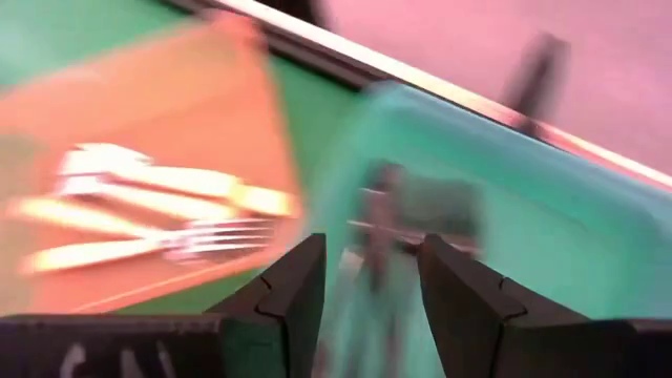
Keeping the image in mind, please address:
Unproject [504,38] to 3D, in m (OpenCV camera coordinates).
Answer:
(0.138, -0.128, 0.285)

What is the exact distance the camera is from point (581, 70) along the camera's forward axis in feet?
0.866

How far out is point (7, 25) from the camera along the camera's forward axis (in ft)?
1.294

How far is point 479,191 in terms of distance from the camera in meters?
0.244

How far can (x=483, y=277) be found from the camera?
7.5 cm

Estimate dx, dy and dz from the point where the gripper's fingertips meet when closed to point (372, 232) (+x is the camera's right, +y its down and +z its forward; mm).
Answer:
(12, 11, 133)

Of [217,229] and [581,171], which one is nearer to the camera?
[581,171]

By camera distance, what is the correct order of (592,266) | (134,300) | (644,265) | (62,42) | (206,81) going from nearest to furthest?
(644,265) < (592,266) < (134,300) < (206,81) < (62,42)

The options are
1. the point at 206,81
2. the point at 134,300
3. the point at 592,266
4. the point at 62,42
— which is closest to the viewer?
the point at 592,266

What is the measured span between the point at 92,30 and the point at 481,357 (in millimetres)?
472

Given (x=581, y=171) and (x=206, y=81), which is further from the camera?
(x=206, y=81)

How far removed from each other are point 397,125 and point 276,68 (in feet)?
0.425

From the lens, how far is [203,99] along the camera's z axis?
314 millimetres

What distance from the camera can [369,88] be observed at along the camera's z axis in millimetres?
278

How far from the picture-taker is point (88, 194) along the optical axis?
0.295m

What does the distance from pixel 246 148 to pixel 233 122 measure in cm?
3.1

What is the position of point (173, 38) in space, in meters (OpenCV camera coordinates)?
(-0.130, -0.118, 0.263)

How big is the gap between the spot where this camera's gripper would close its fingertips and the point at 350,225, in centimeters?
13.8

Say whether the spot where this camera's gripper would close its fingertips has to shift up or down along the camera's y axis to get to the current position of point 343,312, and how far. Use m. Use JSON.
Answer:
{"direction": "down", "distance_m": 0.065}

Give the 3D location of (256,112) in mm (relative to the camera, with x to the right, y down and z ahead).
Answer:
(-73, -68, 298)

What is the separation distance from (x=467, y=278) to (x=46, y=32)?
0.511m

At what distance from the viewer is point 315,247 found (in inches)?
3.64

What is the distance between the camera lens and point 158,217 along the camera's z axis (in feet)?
0.932

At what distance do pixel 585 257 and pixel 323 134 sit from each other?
0.205m

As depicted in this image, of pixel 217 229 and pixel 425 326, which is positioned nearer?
pixel 425 326

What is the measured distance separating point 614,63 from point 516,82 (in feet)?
0.244

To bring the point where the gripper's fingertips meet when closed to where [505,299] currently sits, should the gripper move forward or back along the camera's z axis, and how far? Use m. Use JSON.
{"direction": "back", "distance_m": 0.044}
